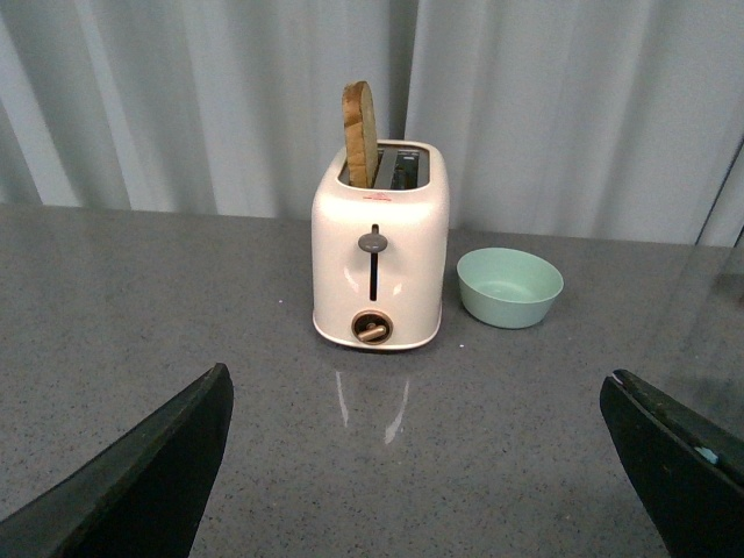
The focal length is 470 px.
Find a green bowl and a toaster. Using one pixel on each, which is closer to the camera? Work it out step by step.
Green bowl: pixel (509, 287), depth ≈ 58.6 cm
Toaster: pixel (378, 235), depth ≈ 38.4 cm
Comparison: 38.4 < 58.6
Closer to the camera: toaster
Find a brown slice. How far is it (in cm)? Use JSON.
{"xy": [360, 130], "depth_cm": 43.2}
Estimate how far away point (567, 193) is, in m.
0.70
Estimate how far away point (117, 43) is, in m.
0.62
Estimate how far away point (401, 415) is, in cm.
40.8
